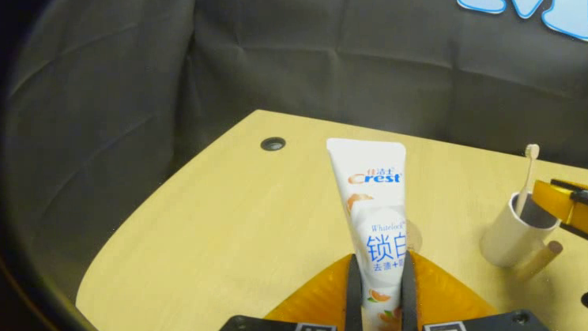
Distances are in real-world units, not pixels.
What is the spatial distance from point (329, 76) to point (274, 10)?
0.327m

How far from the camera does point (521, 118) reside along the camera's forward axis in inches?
19.08

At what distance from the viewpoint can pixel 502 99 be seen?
494mm

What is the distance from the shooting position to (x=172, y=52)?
881 millimetres

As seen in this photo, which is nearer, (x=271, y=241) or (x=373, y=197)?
(x=373, y=197)

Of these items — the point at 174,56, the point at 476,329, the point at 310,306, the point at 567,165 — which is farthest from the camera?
the point at 174,56

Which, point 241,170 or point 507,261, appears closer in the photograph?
point 507,261

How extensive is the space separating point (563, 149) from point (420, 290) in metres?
0.827

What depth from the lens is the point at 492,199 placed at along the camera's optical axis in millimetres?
398

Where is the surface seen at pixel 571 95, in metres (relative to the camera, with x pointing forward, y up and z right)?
(0.346, 0.219, 0.735)

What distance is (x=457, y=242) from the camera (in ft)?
1.092

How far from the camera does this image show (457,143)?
64.0cm

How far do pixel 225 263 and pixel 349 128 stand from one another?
52.1cm

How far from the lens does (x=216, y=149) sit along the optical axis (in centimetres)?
65.0

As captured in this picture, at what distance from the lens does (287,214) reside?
44.4 cm

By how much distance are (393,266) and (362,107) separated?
27.70 inches

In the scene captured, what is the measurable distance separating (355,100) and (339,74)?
0.105 metres

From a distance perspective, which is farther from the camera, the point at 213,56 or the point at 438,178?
the point at 213,56

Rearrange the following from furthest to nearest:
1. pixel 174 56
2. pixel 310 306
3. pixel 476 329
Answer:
pixel 174 56
pixel 310 306
pixel 476 329

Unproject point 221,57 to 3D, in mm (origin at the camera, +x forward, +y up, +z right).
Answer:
(910, 468, -321)

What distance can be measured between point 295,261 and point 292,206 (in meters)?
0.133

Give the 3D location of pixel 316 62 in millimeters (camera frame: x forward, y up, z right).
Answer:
(731, 363, 53)

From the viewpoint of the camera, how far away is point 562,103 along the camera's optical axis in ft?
1.240
